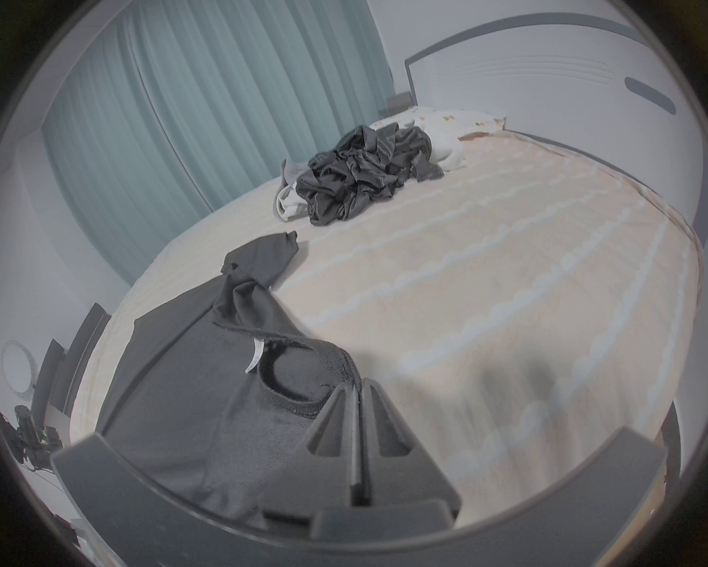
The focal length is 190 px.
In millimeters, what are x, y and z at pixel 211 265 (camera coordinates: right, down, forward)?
(-332, -42, 384)

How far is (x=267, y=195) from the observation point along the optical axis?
0.707m

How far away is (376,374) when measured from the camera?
0.134m

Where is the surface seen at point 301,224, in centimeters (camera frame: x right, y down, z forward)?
(-10.1, -11.6, 36.1)

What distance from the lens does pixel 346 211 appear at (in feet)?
1.014

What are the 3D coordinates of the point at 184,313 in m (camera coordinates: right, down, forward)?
(-0.290, 0.052, 0.261)

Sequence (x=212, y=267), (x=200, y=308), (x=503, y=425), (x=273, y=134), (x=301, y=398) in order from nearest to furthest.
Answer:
1. (x=503, y=425)
2. (x=301, y=398)
3. (x=200, y=308)
4. (x=212, y=267)
5. (x=273, y=134)

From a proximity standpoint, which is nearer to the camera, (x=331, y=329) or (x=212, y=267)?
(x=331, y=329)

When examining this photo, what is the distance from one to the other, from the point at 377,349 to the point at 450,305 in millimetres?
74

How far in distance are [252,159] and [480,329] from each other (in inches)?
65.23

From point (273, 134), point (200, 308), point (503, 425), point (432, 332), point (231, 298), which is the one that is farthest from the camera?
point (273, 134)

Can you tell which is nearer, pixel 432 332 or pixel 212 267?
pixel 432 332

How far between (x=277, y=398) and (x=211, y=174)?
1729 mm

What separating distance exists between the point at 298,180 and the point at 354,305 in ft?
0.754

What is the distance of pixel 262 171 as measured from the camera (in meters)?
1.251

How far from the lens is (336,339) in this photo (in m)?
0.165

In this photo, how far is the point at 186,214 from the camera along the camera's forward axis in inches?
49.73

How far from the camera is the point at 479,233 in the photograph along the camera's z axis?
0.203 meters

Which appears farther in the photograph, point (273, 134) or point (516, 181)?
point (273, 134)

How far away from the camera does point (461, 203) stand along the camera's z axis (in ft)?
0.838

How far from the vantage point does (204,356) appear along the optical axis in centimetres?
19.1

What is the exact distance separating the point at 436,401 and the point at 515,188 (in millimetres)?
355

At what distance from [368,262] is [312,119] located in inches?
57.96
